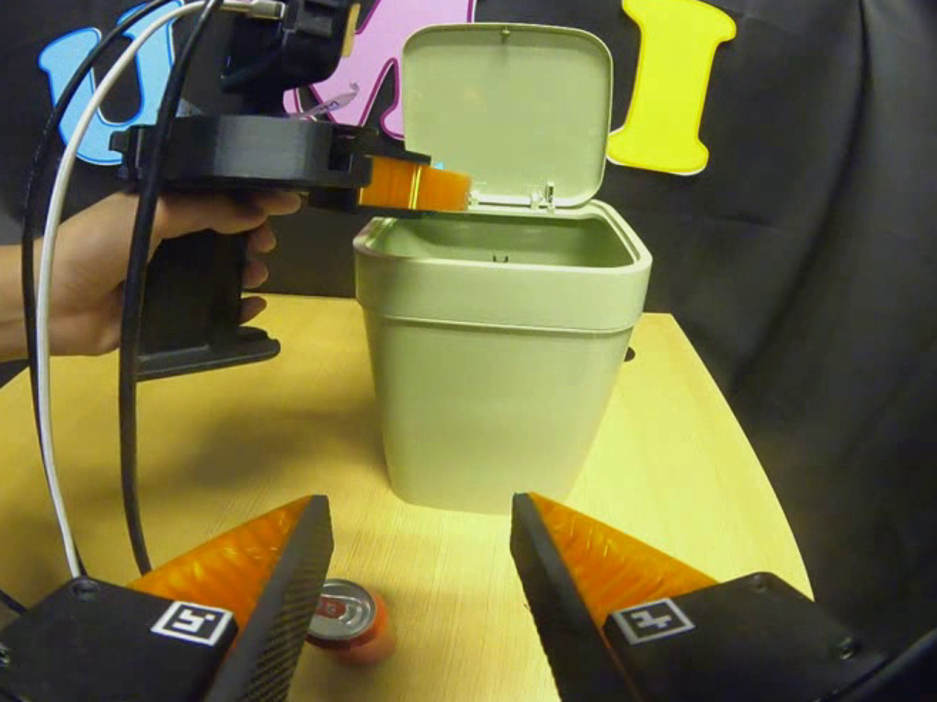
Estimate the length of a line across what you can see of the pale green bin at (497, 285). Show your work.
Real size ≈ 17.8 cm
Edge pixels: (355, 267), (650, 267)
Size in pixels = 650 - 355 = 295 px
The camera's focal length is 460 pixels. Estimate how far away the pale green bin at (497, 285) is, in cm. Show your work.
Distance from the camera = focal length × real size / size in pixels = 460 × 17.8 / 295 = 27.8 cm
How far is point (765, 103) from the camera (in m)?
0.441
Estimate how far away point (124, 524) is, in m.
0.334
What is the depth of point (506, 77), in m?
0.356
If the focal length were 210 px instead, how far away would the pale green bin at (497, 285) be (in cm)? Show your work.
Distance from the camera = focal length × real size / size in pixels = 210 × 17.8 / 295 = 12.7 cm
